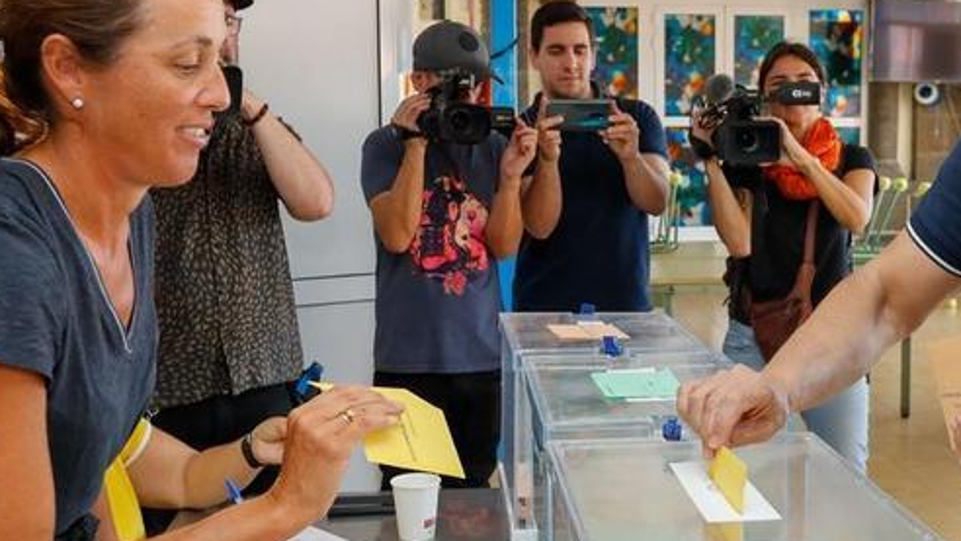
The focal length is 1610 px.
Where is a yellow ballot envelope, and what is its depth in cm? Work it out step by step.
Pixel: (413, 436)
Edge pixels: (317, 381), (461, 467)
Size in the image = sqrt((461 - 317)^2 + (467 - 381)^2) = 168 px
Physical size ≈ 16.7 cm
Distance = focal length * physical size / size in the image = 1610 * 16.7 / 168 = 160.0 cm
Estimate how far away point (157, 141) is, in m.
1.53
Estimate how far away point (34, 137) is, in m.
1.52
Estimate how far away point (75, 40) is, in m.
1.49
